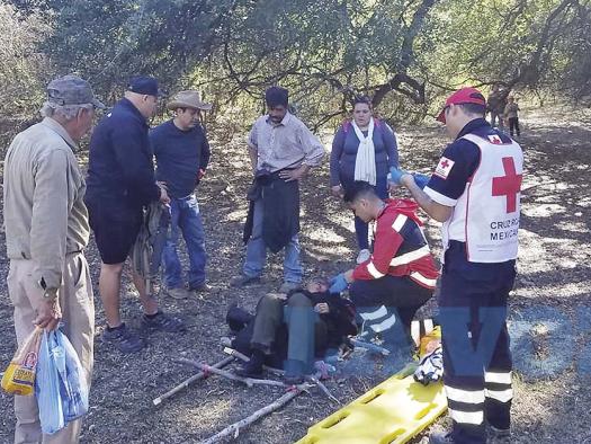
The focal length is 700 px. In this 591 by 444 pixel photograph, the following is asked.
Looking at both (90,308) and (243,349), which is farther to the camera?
(243,349)

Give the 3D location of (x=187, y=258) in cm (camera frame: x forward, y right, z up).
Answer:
(707, -110, -37)

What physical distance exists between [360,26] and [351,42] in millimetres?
333

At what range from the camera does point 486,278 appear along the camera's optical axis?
3.37 m

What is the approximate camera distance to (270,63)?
9.10 meters

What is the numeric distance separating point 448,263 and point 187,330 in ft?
7.83

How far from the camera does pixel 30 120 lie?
968 cm

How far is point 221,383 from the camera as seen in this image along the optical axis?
434 cm

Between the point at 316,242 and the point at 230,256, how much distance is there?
1043 mm

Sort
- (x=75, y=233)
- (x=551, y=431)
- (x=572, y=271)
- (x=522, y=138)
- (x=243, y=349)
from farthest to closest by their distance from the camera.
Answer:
(x=522, y=138), (x=572, y=271), (x=243, y=349), (x=551, y=431), (x=75, y=233)

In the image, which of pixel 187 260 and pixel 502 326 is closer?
pixel 502 326

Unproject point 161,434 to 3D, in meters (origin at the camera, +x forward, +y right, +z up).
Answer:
(3.80, -0.74, -1.16)

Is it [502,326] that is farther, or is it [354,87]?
[354,87]

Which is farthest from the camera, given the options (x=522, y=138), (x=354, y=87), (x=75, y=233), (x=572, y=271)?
(x=522, y=138)

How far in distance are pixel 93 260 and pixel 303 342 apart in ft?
11.6

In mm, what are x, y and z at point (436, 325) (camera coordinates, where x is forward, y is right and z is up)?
(4833, 973, -712)

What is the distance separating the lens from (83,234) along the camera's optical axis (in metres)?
3.22

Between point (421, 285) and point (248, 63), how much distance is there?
5.57m

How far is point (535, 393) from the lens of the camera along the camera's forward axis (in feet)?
13.8

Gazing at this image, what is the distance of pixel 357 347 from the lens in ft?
15.4

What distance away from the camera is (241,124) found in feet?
38.5

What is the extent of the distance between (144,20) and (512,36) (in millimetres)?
6517

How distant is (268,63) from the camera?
360 inches
